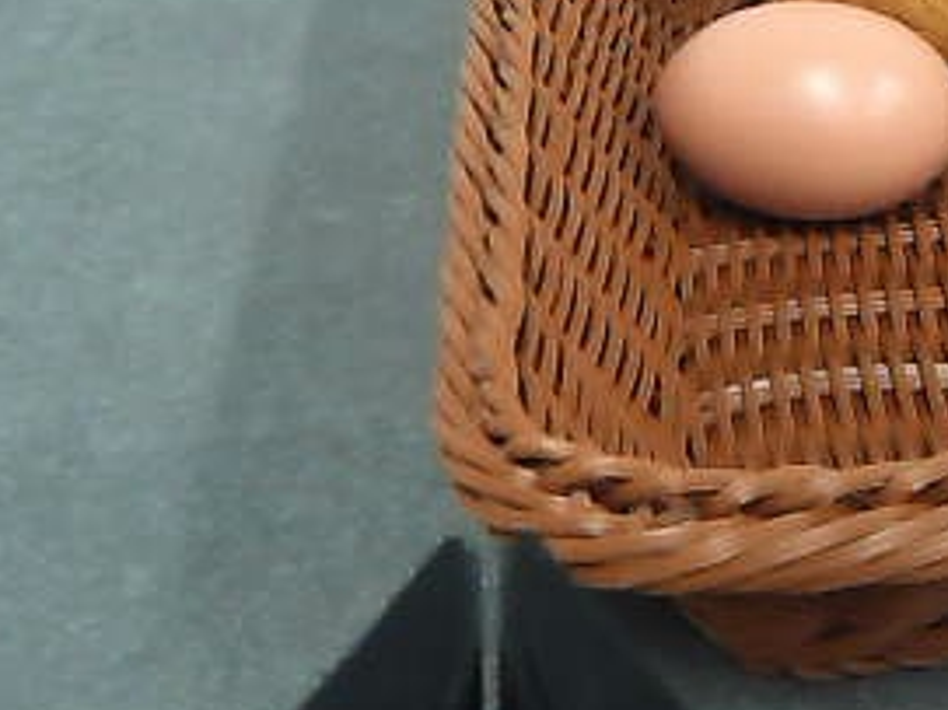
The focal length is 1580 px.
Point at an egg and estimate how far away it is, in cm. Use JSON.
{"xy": [809, 110], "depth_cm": 30.1}
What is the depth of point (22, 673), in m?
0.275
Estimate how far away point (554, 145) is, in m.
0.287
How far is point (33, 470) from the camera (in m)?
0.317
